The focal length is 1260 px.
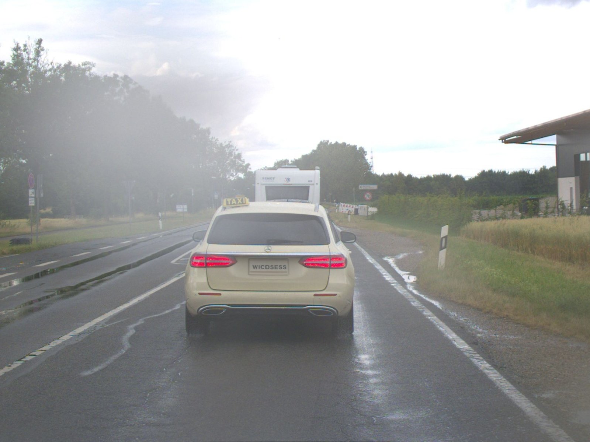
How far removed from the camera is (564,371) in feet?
37.9

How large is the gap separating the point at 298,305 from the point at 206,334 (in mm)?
1118

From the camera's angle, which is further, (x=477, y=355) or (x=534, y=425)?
(x=477, y=355)

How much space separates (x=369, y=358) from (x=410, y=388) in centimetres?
229

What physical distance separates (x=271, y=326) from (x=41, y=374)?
2785 millimetres

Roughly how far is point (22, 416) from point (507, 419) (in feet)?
11.1

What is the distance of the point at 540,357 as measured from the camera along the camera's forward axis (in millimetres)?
12470

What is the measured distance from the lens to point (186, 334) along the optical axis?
1262 cm

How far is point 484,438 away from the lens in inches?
315

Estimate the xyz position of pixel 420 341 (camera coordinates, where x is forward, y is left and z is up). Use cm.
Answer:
(1324, -132, -126)

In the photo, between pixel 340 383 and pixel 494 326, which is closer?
pixel 340 383

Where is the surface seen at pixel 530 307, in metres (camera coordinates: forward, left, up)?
(16.56, -3.08, -1.12)

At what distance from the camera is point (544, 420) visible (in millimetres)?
8692

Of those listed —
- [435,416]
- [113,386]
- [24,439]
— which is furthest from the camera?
[113,386]

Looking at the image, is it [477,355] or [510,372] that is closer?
[510,372]

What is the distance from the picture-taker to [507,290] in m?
18.7

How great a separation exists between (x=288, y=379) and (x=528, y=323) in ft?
17.7

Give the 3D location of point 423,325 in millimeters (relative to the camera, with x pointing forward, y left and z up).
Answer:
(14955, -1524, -1232)

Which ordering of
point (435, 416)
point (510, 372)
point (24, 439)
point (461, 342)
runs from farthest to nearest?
point (461, 342)
point (510, 372)
point (435, 416)
point (24, 439)

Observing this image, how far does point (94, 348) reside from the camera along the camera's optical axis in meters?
12.8

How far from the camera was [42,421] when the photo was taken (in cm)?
866

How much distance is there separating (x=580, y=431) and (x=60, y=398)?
3827 mm

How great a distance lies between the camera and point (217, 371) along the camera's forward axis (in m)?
10.9
